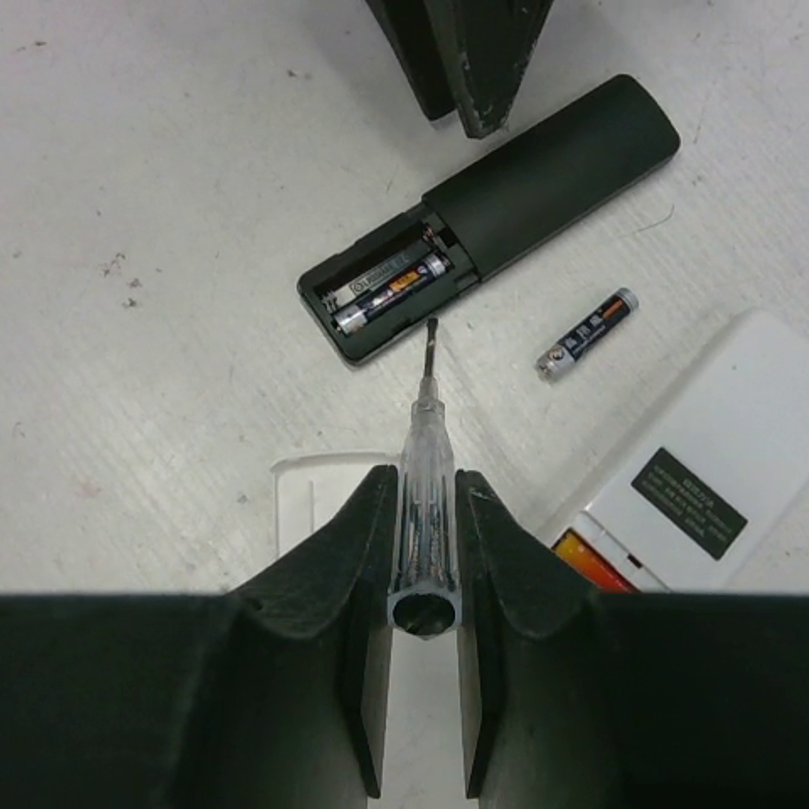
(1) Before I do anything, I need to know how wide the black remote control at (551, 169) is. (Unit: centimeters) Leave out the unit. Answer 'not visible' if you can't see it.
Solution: 3.8
